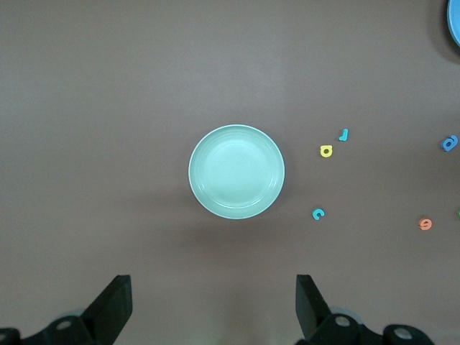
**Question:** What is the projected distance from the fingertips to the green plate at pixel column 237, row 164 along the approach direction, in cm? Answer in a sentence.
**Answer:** The axial distance from the jaws to the green plate at pixel column 237, row 164 is 43.3cm.

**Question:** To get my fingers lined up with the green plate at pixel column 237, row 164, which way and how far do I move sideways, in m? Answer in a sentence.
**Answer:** The lateral move that lines the hand up with the green plate at pixel column 237, row 164 is 0.021m right.

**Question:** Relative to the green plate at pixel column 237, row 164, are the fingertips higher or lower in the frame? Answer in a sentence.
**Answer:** The fingertips are lower in the frame.

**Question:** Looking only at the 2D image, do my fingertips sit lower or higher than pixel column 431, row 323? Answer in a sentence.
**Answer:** The fingertips are higher in the 2D image.

